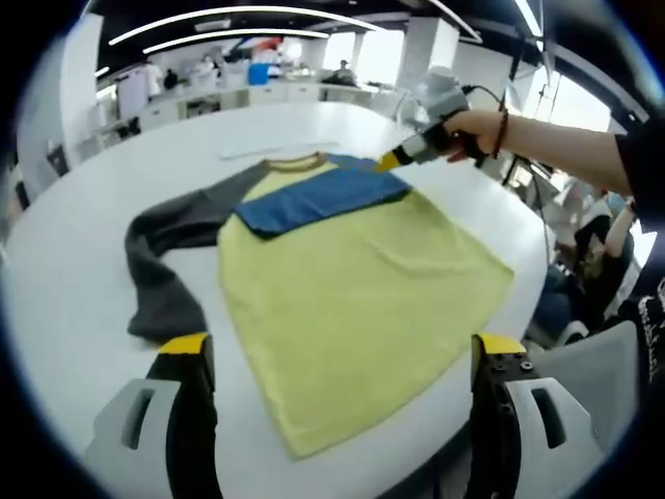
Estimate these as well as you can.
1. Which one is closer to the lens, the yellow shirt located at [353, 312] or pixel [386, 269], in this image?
the yellow shirt located at [353, 312]
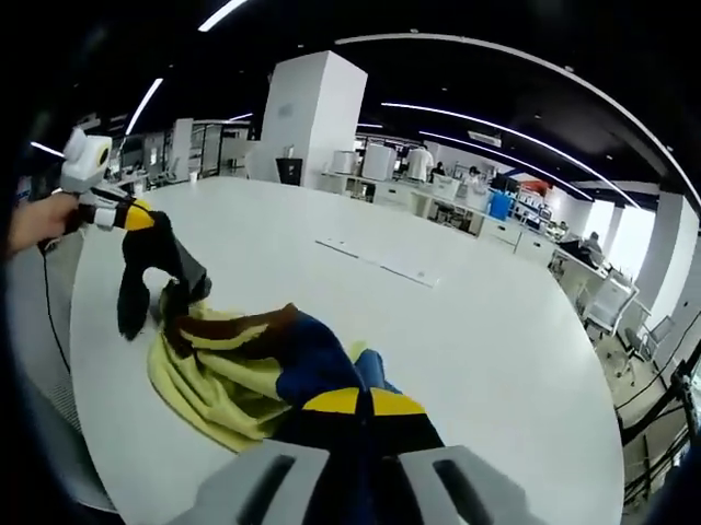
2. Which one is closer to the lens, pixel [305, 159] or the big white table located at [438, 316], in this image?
the big white table located at [438, 316]
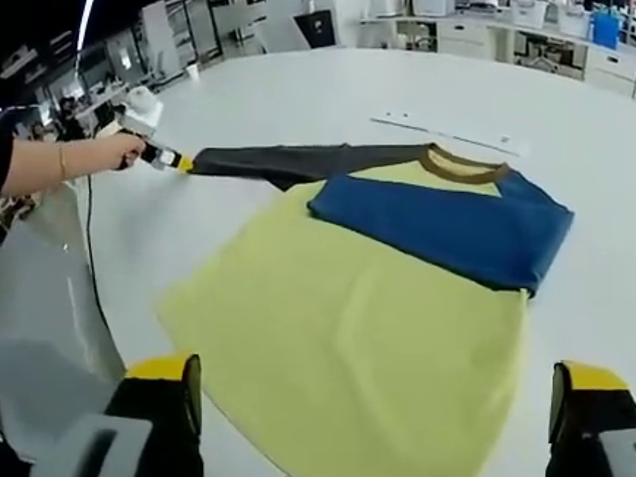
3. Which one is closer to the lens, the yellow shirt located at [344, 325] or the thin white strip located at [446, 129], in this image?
the yellow shirt
